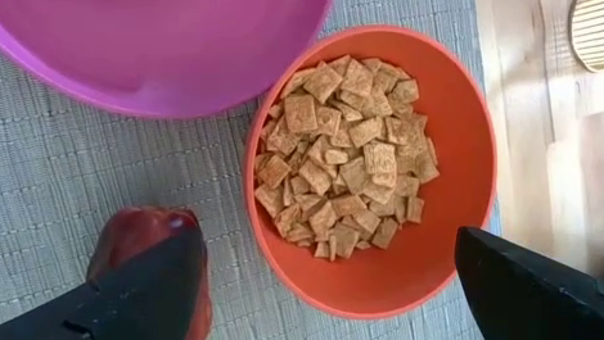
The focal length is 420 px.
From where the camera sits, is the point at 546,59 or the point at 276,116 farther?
the point at 546,59

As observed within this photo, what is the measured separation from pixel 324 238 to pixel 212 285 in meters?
0.073

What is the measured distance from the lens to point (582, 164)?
386 mm

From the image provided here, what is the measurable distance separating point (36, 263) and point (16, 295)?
0.061 ft

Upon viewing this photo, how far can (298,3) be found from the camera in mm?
250

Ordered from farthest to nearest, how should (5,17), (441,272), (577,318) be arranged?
(441,272) > (5,17) > (577,318)

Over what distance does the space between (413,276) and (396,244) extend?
0.029 m

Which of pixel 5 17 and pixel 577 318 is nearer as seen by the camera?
pixel 577 318

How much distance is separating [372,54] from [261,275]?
5.87 inches

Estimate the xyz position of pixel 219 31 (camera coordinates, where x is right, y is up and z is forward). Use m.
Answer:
(-0.047, 0.079, 0.240)

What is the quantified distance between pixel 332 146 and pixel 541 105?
22.9 centimetres

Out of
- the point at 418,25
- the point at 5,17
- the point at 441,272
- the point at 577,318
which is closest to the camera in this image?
the point at 577,318

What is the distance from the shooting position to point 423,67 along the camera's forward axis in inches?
9.48

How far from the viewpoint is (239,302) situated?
0.259 meters

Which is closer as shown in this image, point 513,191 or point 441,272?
point 441,272

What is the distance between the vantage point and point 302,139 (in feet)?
0.782

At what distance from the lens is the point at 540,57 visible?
14.01 inches

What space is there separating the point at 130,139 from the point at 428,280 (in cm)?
18.4

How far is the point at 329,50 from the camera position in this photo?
0.219 m

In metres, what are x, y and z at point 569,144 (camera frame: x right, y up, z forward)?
(0.243, 0.023, 0.378)

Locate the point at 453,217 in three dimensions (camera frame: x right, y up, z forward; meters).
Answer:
(0.093, -0.029, 0.256)

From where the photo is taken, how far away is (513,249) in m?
0.092

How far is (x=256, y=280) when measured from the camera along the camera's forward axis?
263mm
